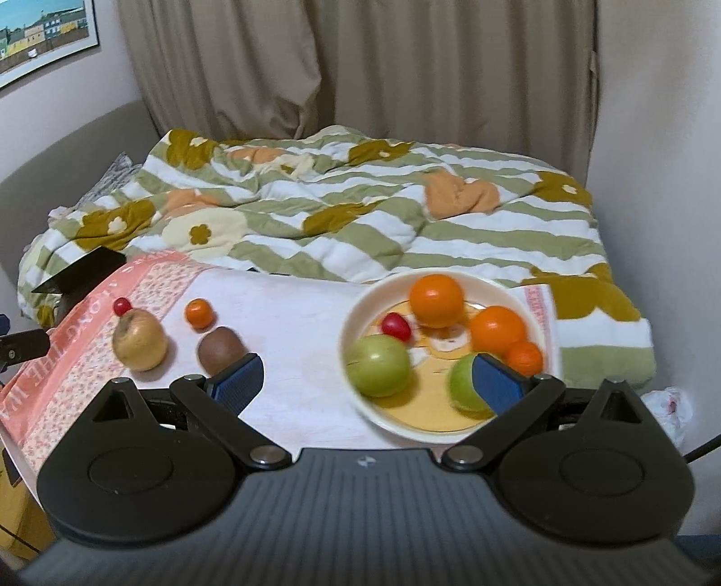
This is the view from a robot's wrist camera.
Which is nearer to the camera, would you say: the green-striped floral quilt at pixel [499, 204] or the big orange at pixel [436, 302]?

The big orange is closest.

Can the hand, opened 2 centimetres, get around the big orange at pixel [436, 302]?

no

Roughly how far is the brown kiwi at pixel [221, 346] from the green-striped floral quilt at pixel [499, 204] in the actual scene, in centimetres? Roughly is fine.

79 centimetres or so.

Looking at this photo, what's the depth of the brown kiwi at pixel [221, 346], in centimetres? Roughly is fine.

Estimated at 31 centimetres.

